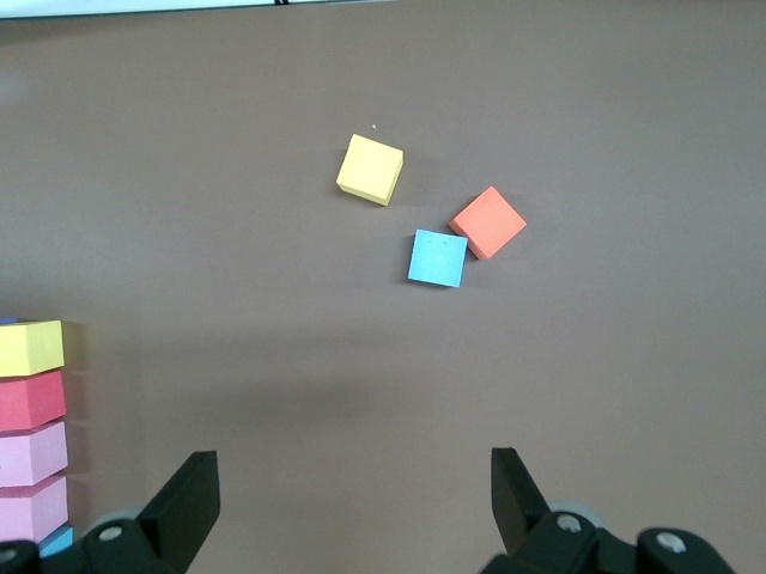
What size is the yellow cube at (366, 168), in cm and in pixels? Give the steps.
Actual size ≈ 6.6 cm
Endpoints: (343, 160), (396, 179)
Size in pixels = √((396 − 343)² + (179 − 160)²) = 56 px
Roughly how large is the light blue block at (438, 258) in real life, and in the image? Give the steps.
Actual size ≈ 6.1 cm
Endpoints: (412, 254), (463, 262)
Size in pixels = √((463 − 412)² + (262 − 254)²) = 52 px
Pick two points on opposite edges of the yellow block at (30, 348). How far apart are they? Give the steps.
Actual size ≈ 6.3 cm
Endpoints: (29, 323), (32, 373)
Size in pixels = √((32 − 29)² + (373 − 323)²) = 50 px
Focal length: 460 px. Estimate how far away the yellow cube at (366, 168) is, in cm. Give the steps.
Depth = focal length × actual size ÷ size in pixels = 460 × 6.6 ÷ 56 = 54.2 cm
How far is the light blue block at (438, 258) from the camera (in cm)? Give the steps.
Depth = focal length × actual size ÷ size in pixels = 460 × 6.1 ÷ 52 = 54.0 cm
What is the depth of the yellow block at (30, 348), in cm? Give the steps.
Depth = focal length × actual size ÷ size in pixels = 460 × 6.3 ÷ 50 = 58.0 cm
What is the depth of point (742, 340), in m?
0.588
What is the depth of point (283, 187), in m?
0.605
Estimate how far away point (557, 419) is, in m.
0.601
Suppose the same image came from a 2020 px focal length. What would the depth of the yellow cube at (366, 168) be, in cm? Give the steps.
Depth = focal length × actual size ÷ size in pixels = 2020 × 6.6 ÷ 56 = 238.1 cm
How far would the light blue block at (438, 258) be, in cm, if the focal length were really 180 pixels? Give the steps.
Depth = focal length × actual size ÷ size in pixels = 180 × 6.1 ÷ 52 = 21.1 cm
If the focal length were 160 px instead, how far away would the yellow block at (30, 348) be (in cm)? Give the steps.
Depth = focal length × actual size ÷ size in pixels = 160 × 6.3 ÷ 50 = 20.2 cm
